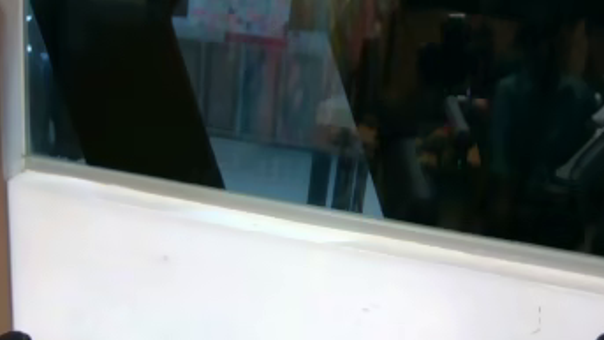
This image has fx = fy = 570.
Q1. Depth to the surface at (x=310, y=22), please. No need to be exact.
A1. It's roughly 61 cm from the lens.

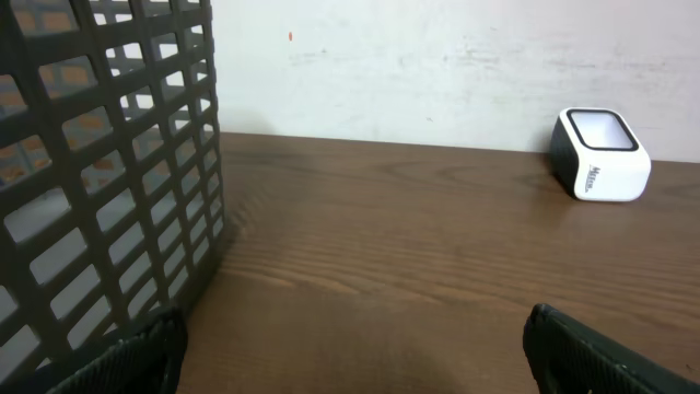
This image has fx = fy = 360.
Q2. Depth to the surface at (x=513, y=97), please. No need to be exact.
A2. It's roughly 55 cm from the lens.

